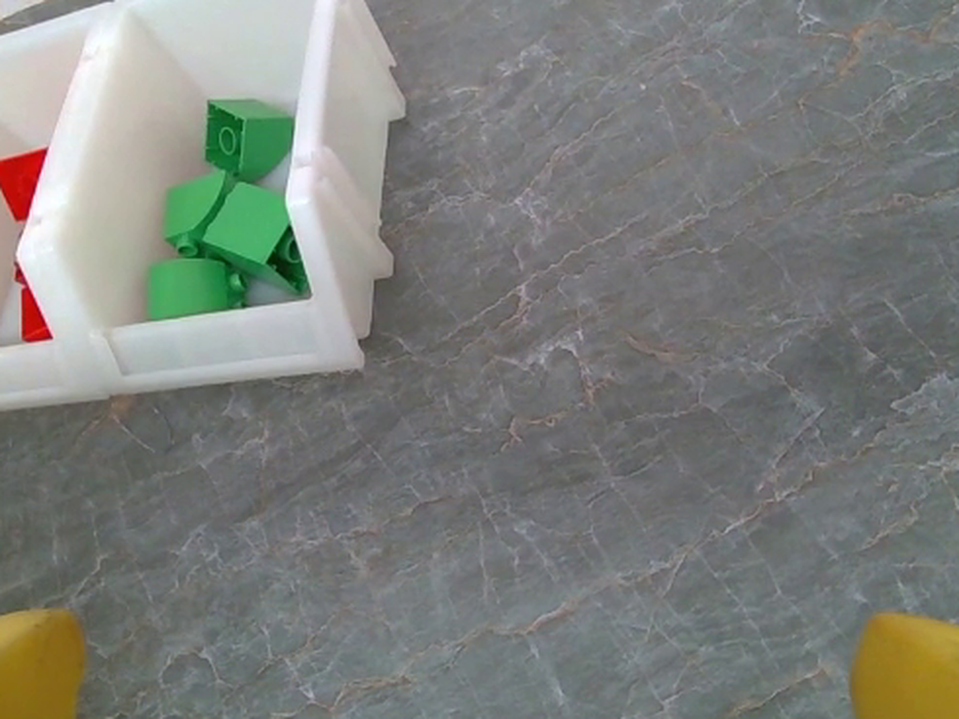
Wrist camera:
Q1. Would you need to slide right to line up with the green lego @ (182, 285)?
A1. No

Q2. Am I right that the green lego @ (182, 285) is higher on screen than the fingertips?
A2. Yes

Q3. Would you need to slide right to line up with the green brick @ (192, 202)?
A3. No

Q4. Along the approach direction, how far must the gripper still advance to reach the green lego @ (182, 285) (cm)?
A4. About 24.4cm

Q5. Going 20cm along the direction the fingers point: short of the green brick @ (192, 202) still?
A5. Yes

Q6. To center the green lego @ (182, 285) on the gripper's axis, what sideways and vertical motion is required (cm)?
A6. Left by 12.4cm, down by 4.3cm

